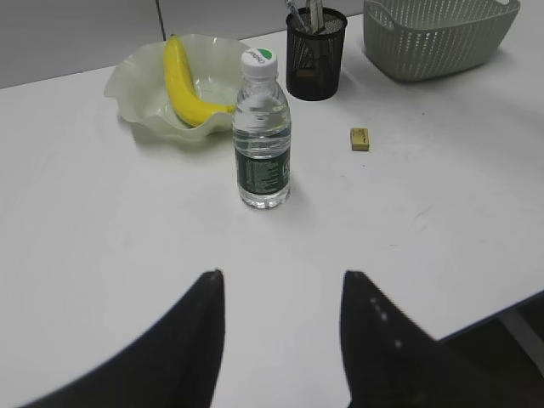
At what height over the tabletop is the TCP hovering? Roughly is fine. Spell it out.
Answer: twenty-four centimetres
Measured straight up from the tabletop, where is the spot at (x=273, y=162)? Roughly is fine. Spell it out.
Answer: seven centimetres
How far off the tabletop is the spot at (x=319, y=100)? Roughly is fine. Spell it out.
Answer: zero centimetres
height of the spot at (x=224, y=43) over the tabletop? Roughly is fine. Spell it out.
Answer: five centimetres
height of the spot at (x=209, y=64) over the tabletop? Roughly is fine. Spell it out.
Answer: two centimetres
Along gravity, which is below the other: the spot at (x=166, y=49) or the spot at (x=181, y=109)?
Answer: the spot at (x=181, y=109)
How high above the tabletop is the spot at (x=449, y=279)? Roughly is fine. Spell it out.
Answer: zero centimetres
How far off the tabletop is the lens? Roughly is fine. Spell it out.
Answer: thirty-five centimetres
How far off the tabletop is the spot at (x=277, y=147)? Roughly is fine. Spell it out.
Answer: nine centimetres
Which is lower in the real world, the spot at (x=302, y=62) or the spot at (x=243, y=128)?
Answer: the spot at (x=302, y=62)
